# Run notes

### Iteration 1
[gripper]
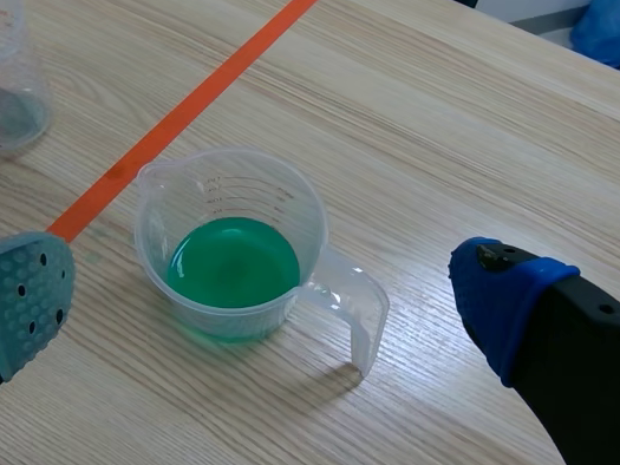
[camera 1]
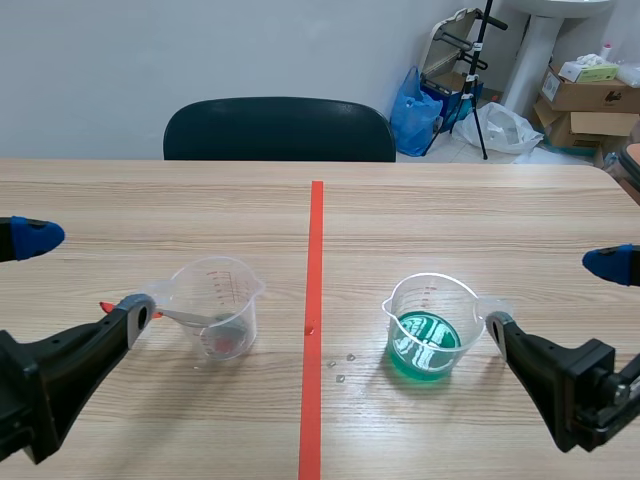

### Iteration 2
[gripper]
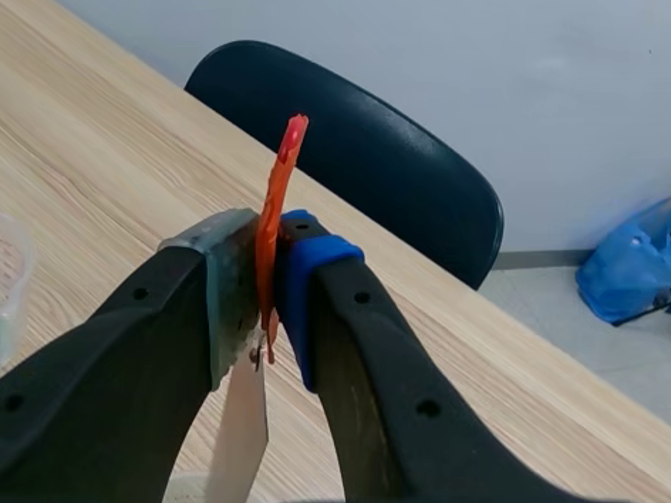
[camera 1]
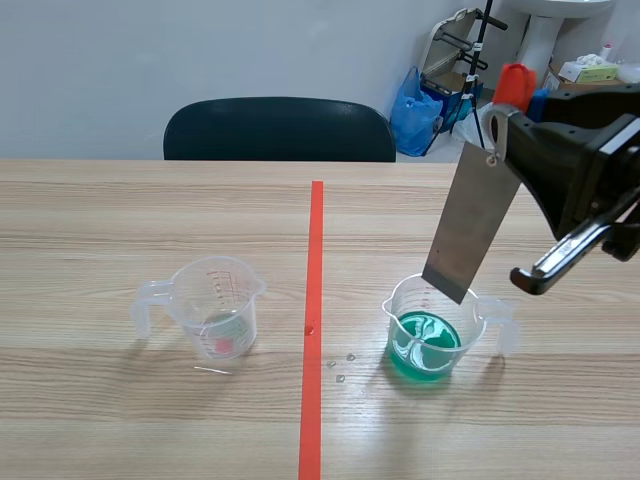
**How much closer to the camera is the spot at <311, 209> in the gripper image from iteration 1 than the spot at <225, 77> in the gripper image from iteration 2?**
16.9 inches.


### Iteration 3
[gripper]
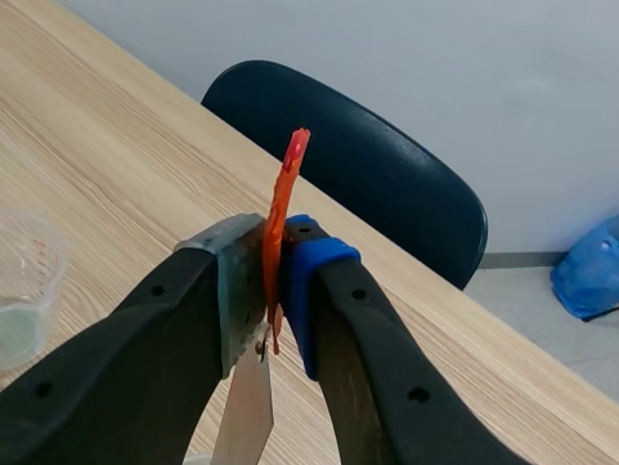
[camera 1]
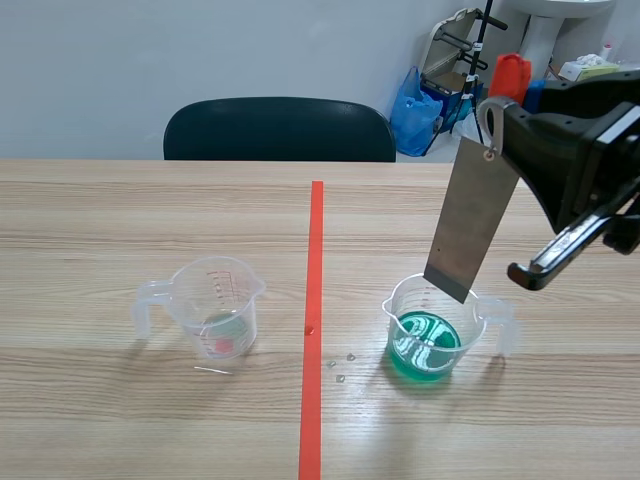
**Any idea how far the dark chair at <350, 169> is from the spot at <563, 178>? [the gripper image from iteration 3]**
44.0 inches.

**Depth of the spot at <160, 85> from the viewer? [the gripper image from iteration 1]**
15.1 inches.

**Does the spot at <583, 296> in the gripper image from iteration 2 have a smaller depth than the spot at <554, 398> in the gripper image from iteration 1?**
Nope.

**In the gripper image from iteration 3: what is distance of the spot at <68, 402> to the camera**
2.4 inches.

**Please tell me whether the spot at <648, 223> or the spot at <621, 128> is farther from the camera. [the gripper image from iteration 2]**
The spot at <648, 223>.

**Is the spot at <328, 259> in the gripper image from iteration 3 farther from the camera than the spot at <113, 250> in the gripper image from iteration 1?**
Nope.

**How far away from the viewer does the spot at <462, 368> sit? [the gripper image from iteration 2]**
19.9 inches.

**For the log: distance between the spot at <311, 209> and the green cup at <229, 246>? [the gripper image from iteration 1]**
2.9 inches.

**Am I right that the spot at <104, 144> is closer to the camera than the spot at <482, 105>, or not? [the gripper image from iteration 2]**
Yep.

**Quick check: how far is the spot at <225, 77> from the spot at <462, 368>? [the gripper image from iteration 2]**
17.3 inches.

